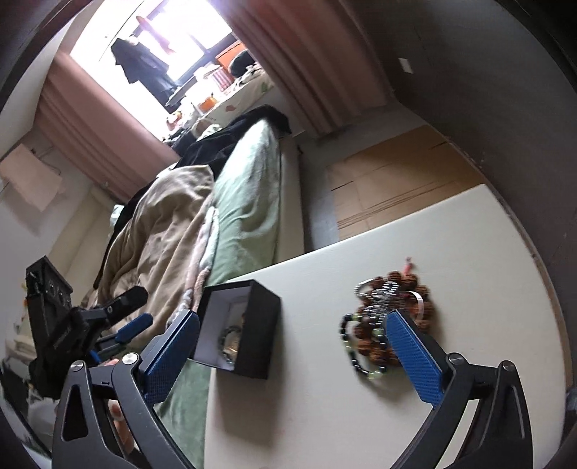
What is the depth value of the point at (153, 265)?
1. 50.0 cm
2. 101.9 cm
1

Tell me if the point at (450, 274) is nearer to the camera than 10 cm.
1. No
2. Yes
1

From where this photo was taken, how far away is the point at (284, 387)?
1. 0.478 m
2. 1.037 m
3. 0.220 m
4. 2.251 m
3

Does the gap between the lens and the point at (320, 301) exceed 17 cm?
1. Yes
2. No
1

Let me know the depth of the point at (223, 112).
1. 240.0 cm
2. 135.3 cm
2

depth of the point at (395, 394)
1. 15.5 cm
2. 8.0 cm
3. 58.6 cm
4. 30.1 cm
1

